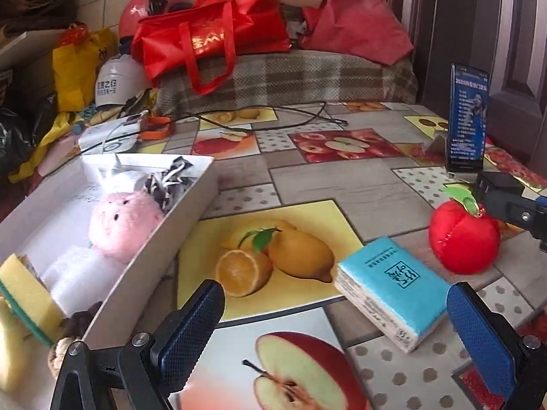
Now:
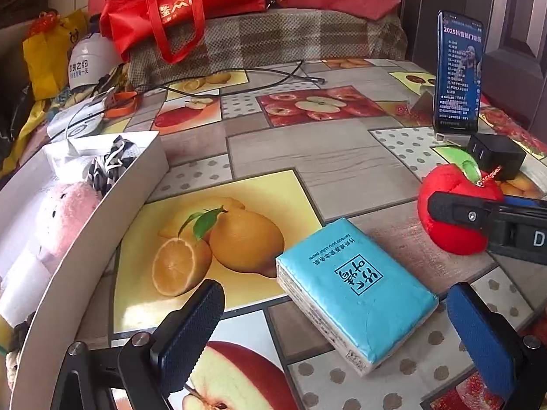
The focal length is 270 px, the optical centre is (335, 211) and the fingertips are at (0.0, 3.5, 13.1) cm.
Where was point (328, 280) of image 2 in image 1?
[381, 278]
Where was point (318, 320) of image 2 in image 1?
[371, 310]
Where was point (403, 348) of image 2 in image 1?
[433, 334]
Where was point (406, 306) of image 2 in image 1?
[437, 298]
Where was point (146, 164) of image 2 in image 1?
[205, 184]
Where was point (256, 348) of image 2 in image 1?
[319, 336]
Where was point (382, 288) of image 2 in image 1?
[420, 284]
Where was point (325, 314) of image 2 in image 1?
[379, 302]
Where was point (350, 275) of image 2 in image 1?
[396, 274]
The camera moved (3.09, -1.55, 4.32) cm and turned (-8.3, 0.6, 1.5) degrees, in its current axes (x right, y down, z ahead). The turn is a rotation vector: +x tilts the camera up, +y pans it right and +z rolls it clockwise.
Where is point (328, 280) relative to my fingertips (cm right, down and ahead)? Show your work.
In image 1: (381, 278)
Lens distortion: small
Corrected for the turn = (381, 278) rotated by (8.3, -0.6, -1.5) degrees = (378, 236)
Disparity in x = 378 − 328 = 50 px
Pixels from centre = 378 − 335 = 43 px
Depth = (focal length × move right − pixels from centre × move ahead) ÷ disparity = (270 × 3.09 − 43 × 4.32) ÷ 50 = (834.3 − 185.76) ÷ 50 = 648.54 ÷ 50 = 13.0 cm
Right of the camera = (x − centre x) × depth ÷ focal length = (328 − 335) × 13.0 ÷ 270 = -0.3 cm
Down from the camera = (y − centre y) × depth ÷ focal length = (280 − 211) × 13.0 ÷ 270 = 3.3 cm
From the fingertips = (right, down, depth) − fingertips = (-0.3, 3.3, 13.0) − (0.0, 3.5, 13.1) = (-0.3, -0.2, -0.1) cm
Between the fingers? yes
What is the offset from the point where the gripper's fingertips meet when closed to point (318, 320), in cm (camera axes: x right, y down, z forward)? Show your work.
In image 1: (371, 310)
Lens distortion: small
Corrected for the turn = (371, 310) rotated by (8.3, -0.6, -1.5) degrees = (369, 267)
Disparity in y = 267 − 320 = -53 px
Pixels from centre = 267 − 211 = 56 px
Depth = (focal length × move down − pixels from centre × move ahead) ÷ disparity = (270 × (-1.55) − 56 × 4.32) ÷ (-53) = (-418.5 − 241.92) ÷ (-53) = -660.42 ÷ (-53) = 12.5 cm
Right of the camera ≈ -0.8 cm
Down from the camera ≈ 5.4 cm
From the fingertips = (right, down, depth) − fingertips = (-0.8, 5.4, 12.5) − (0.0, 3.5, 13.1) = (-0.8, 1.9, -0.6) cm
Between the fingers? maybe
